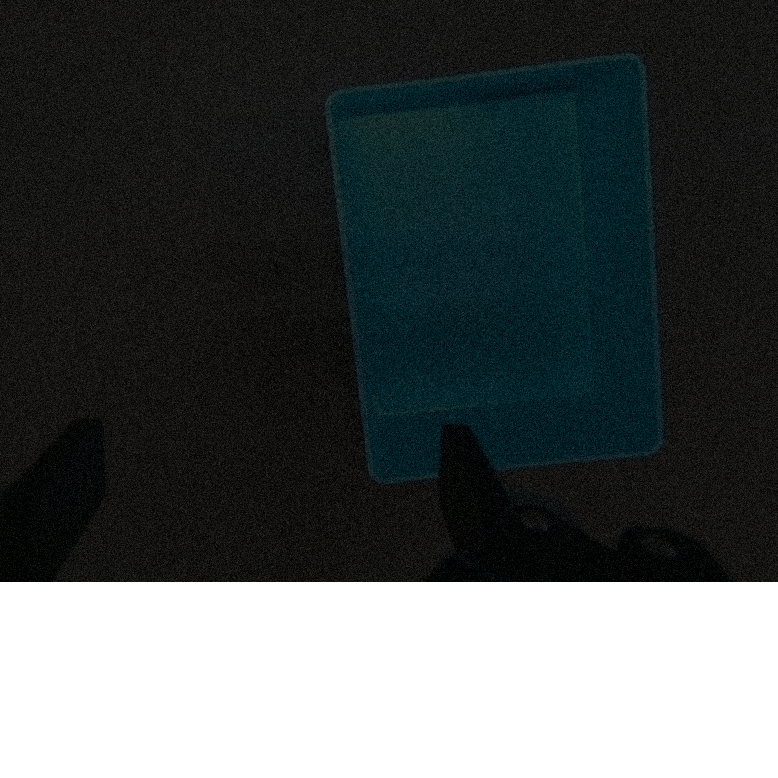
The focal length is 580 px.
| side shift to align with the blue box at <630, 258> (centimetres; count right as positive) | +27.5 |
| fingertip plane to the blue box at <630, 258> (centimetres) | 30.8 |
